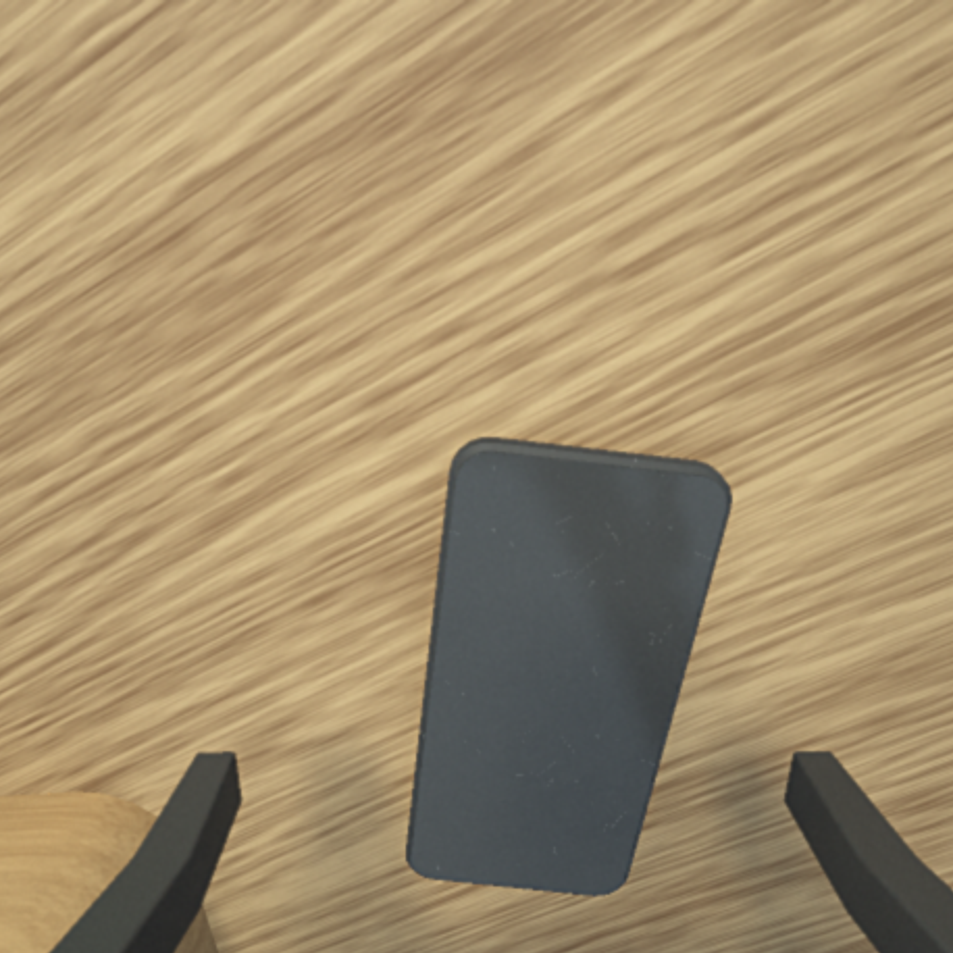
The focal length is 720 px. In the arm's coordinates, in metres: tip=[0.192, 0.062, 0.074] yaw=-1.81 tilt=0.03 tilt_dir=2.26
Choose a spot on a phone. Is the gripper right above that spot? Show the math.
Phone: pixel (556, 658)
Spot straight below the gripper: (504, 634)
Gap right in the picture ≈ 0.014 m
Gap up in the picture ≈ -0.008 m
Picture right, in the arm's axes = (cos(yaw), sin(yaw)) = (cos(-1.81), sin(-1.81)) = (-0.237, -0.972)
Picture up, in the arm's axes = (-sin(yaw), cos(yaw)) = (0.972, -0.237)
Move = gap right × picture right + gap up × picture up = 0.014 × (-0.237, -0.972) + (-0.008) × (0.972, -0.237) = (-0.011, -0.012) m
Goal = tip + move = (0.192, 0.062) + (-0.011, -0.012) = (0.181, 0.050) m
Length of the move = √((-0.011)² + (-0.012)²) = 0.016 m
Lined up (within 0.02 m)? 0.016 < 0.02, so yes
